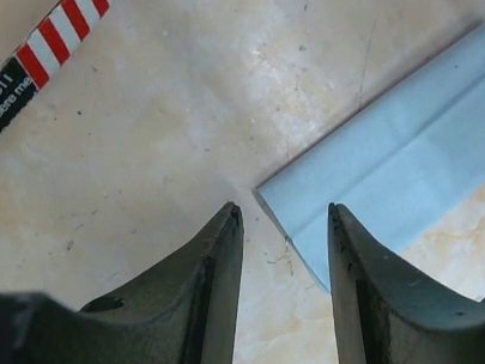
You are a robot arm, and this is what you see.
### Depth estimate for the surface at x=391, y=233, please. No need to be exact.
0.21 metres

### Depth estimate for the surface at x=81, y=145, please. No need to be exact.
0.17 metres

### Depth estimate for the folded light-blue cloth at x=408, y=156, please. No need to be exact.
0.21 metres

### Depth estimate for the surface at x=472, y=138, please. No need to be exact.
0.22 metres

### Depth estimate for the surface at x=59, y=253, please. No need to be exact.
0.18 metres

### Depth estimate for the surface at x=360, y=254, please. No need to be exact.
0.10 metres

